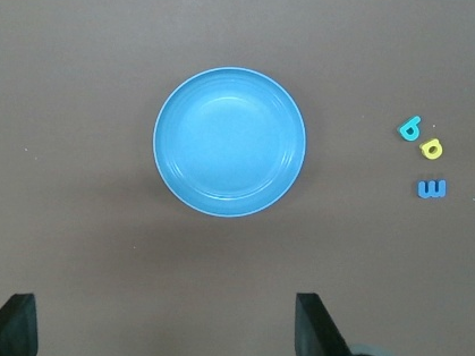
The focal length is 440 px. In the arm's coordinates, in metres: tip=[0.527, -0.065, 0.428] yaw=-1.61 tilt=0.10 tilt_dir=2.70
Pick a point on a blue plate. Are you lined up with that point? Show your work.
Blue plate: pixel (230, 127)
Going straight down, the gripper lands at: (199, 127)
Offset right in the picture ≈ 0.042 m
Offset up in the picture ≈ 0.000 m
Picture right, in the arm's axes = (cos(yaw), sin(yaw)) = (cos(-1.61), sin(-1.61)) = (-0.039, -0.999)
Picture up, in the arm's axes = (-sin(yaw), cos(yaw)) = (0.999, -0.039)
Move = offset right × picture right + offset up × picture up = 0.042 × (-0.039, -0.999) + 0.000 × (0.999, -0.039) = (-0.002, -0.042) m
New position = tip + move = (0.527, -0.065) + (-0.002, -0.042) = (0.525, -0.107) m
Length of the move = √((-0.002)² + (-0.042)²) = 0.042 m
Lined up (within 0.02 m)? 0.042 ≥ 0.02, so no
